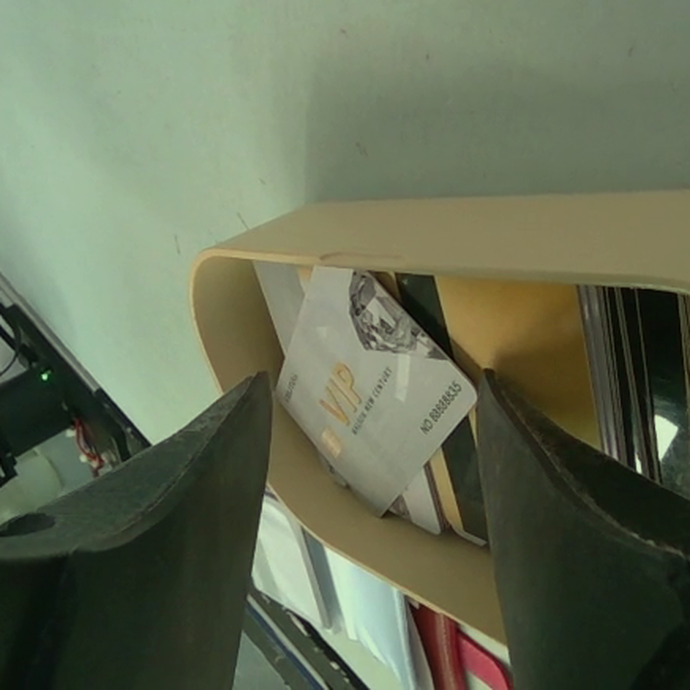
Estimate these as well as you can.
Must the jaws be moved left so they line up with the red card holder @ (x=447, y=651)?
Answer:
nope
